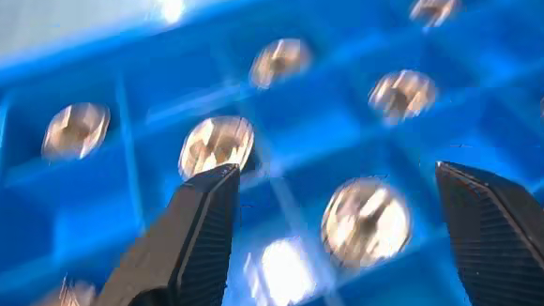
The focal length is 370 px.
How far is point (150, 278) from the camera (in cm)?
6.1
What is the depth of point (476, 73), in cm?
18.6
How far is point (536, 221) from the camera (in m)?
0.070
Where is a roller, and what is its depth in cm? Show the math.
Position in the image: (366, 221)
Endpoints: (322, 240), (405, 202)
Size in pixels = √((405 - 322)² + (240 - 202)²) = 91 px
Actual size ≈ 3.9 cm
Distance from the camera = focal length × actual size / size in pixels = 370 × 3.9 / 91 = 15.9 cm
